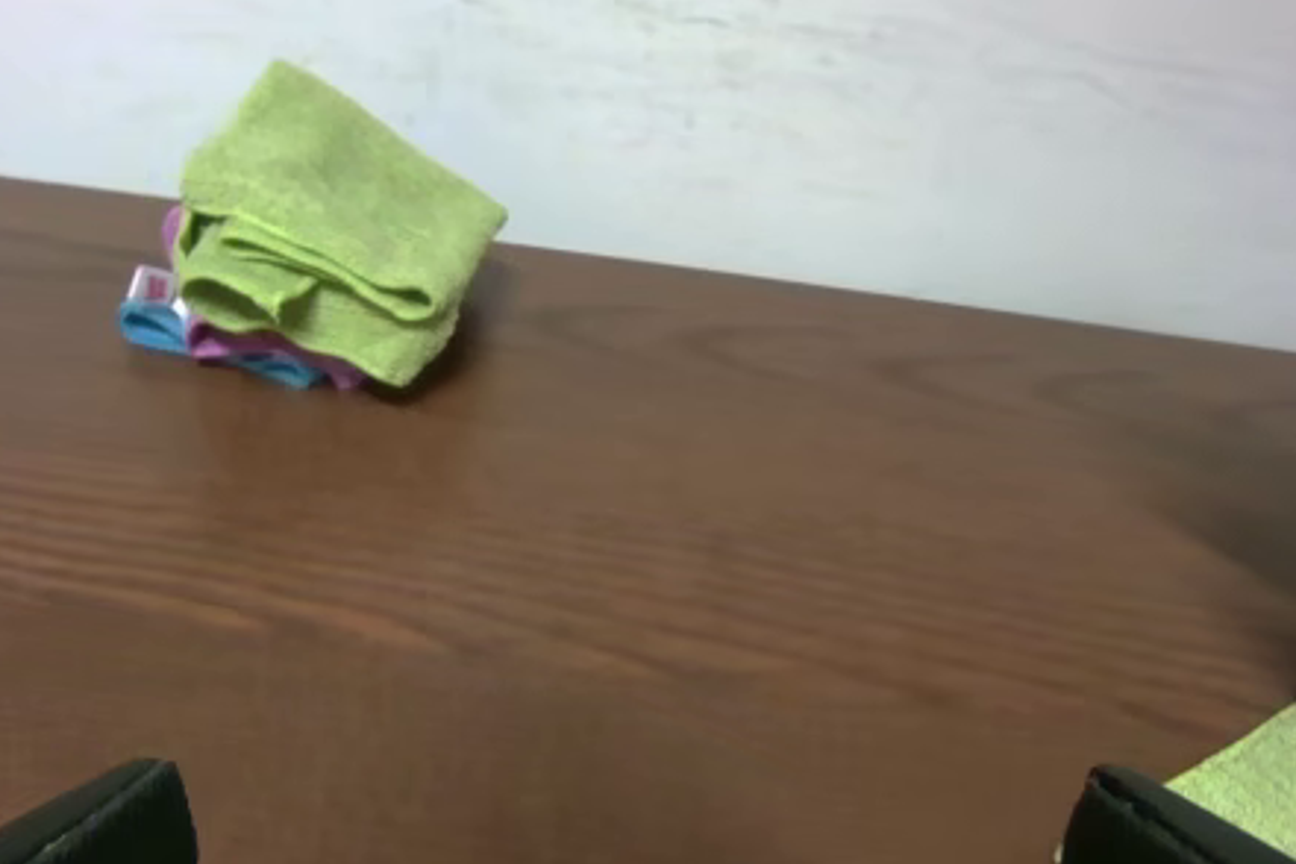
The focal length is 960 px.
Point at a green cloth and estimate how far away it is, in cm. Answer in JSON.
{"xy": [336, 236], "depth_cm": 40.6}
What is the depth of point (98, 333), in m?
0.457
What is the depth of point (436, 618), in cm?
33.5
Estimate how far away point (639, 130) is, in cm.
58.5
